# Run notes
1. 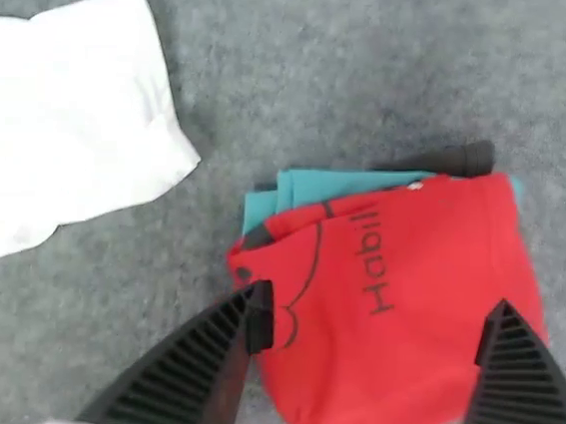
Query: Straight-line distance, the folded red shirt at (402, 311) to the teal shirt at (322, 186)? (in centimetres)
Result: 8.8 cm
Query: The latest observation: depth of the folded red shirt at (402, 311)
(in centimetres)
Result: 26.1 cm
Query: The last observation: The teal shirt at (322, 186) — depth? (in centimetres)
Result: 26.9 cm
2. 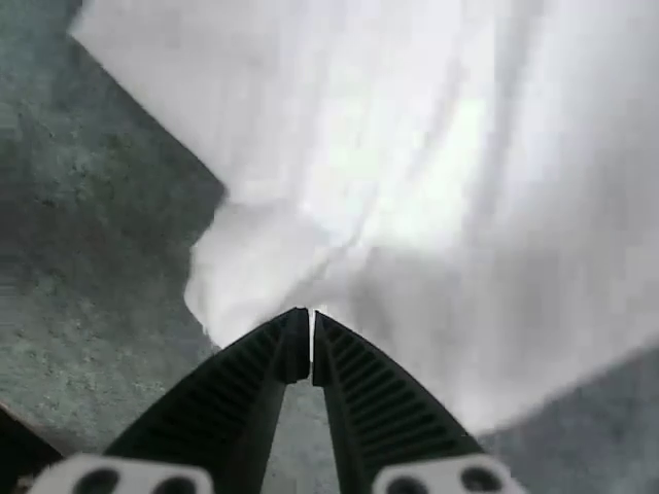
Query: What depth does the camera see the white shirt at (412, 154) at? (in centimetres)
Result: 13.3 cm
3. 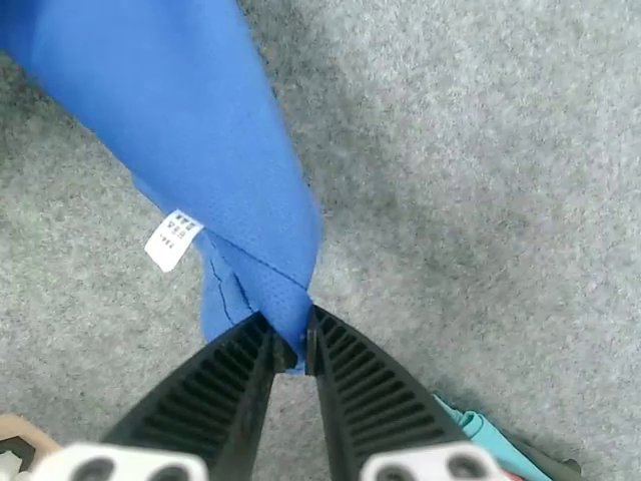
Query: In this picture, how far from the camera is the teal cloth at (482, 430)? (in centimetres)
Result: 27.1 cm
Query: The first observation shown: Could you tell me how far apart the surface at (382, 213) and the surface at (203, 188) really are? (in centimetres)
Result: 11.3 cm
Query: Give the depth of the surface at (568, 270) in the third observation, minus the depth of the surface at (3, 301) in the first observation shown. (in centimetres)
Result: 4.6 cm
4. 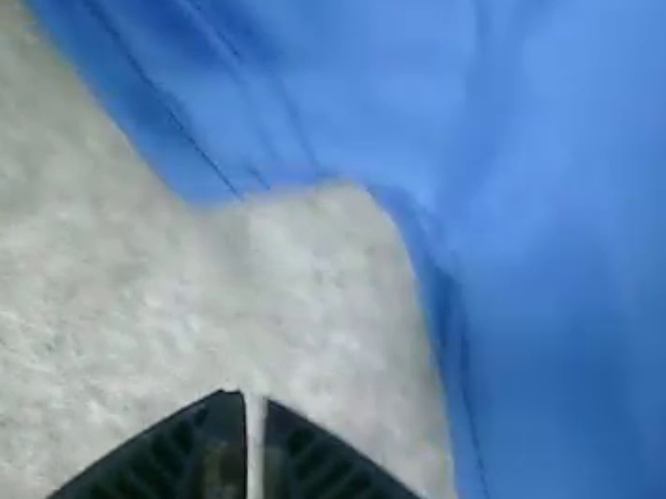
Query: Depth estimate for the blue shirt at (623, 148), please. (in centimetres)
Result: 18.6 cm
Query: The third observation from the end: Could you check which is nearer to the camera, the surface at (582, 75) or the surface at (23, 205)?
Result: The surface at (582, 75)
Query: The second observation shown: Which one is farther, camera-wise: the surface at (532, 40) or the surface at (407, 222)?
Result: The surface at (407, 222)
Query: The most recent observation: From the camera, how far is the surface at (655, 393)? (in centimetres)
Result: 21.0 cm
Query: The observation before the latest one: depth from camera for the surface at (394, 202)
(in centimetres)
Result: 27.7 cm
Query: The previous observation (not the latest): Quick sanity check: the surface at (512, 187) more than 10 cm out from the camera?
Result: Yes
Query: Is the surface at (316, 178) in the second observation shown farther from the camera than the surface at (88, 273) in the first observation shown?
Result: No
